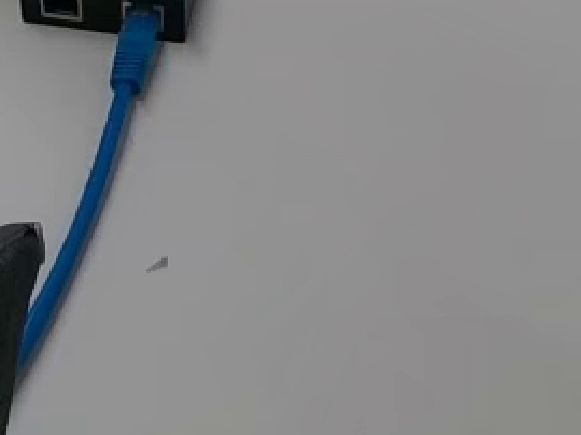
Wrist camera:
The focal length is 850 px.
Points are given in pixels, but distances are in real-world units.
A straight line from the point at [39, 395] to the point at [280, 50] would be 13.9 cm long.
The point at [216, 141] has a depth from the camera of 24.7 cm.
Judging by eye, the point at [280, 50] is 27.6 cm from the camera.
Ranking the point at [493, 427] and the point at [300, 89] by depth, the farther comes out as the point at [300, 89].
